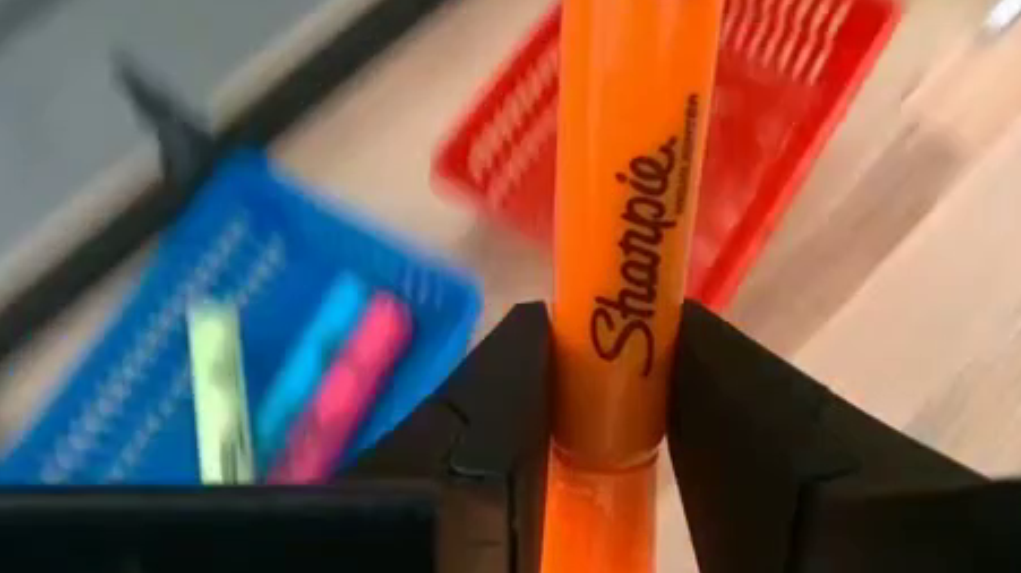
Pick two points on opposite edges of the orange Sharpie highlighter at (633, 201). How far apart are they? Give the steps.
Real size ~ 1.6 cm
Endpoints: (555, 196), (695, 206)
Size in pixels = sqrt((695 - 555)**2 + (206 - 196)**2) = 140 px
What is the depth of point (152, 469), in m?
0.276
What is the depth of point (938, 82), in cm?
31.4
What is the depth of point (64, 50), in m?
1.518
